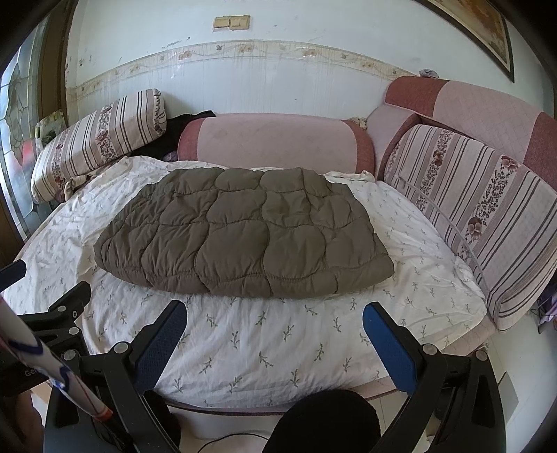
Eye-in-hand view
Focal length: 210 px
The depth of the spot at pixel (310, 223) exceeds that of the spot at pixel (315, 389) by 0.151 metres.
In this image, the depth of the spot at pixel (293, 244) is roughly 0.334 metres.
Of the spot at pixel (323, 328) and the spot at pixel (216, 129), the more remote from the camera is the spot at pixel (216, 129).
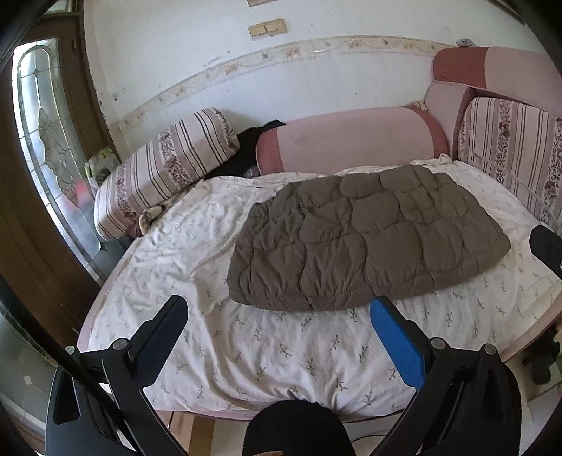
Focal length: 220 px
The depth of the spot at pixel (184, 240) exceeds that of the spot at pixel (357, 184) by 0.213 metres.
In this image, the depth of the spot at pixel (185, 222) is roughly 0.734 metres.
Of the spot at pixel (271, 123) and the spot at pixel (220, 324), the more remote from the camera is the spot at pixel (271, 123).
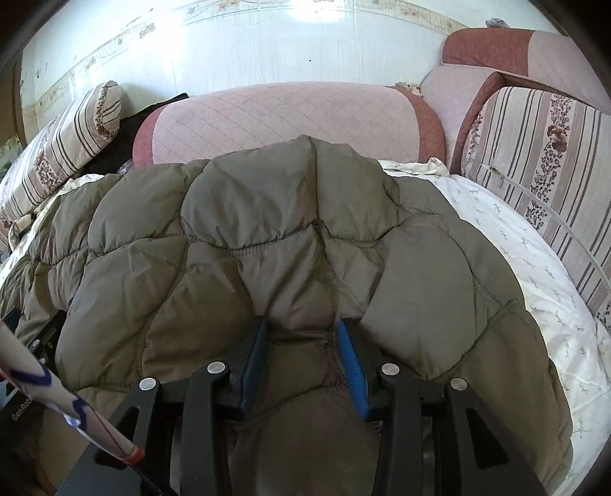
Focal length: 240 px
The depth of the spot at pixel (293, 130) exceeds that of the spot at pixel (335, 179) by 0.294 metres.
In this image, the depth of the spot at pixel (473, 369) is roughly 0.081 metres.
Of the spot at pixel (148, 151) and the spot at pixel (464, 360), the more remote from the camera is the spot at pixel (148, 151).
